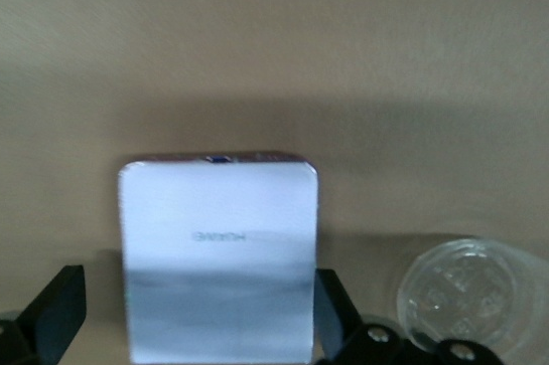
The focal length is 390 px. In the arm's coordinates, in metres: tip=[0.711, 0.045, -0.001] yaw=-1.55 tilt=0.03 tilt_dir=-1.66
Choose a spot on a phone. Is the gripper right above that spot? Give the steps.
Phone: pixel (219, 261)
Where the gripper would land: (203, 277)
Error right in the image ≈ 0.006 m
Error up in the image ≈ 0.012 m
Image right, in the arm's axes = (cos(yaw), sin(yaw)) = (cos(-1.55), sin(-1.55)) = (0.021, -1.000)
Image up, in the arm's axes = (-sin(yaw), cos(yaw)) = (1.000, 0.021)
Move = error right * image right + error up * image up = 0.006 * (0.021, -1.000) + 0.012 * (1.000, 0.021) = (0.012, -0.006) m
Goal = tip + move = (0.711, 0.045) + (0.012, -0.006) = (0.723, 0.039) m
Distance to move = sqrt(0.012^2 + (-0.006)^2) = 0.013 m
Lined up (within 0.02 m)? 0.013 < 0.02, so yes
